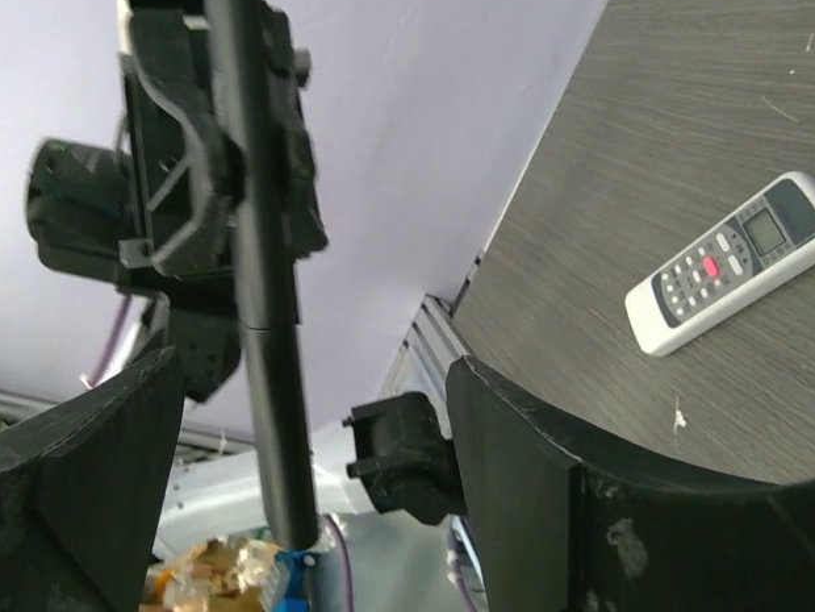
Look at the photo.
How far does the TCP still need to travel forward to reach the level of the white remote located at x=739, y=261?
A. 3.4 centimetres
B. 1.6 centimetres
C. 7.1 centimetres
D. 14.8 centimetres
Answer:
D
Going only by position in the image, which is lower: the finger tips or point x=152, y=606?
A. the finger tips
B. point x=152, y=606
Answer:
B
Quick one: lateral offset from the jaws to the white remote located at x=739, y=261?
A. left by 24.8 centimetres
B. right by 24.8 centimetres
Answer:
B
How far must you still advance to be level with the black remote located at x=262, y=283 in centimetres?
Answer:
1.1 centimetres
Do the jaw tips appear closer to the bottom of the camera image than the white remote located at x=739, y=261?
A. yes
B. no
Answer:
A
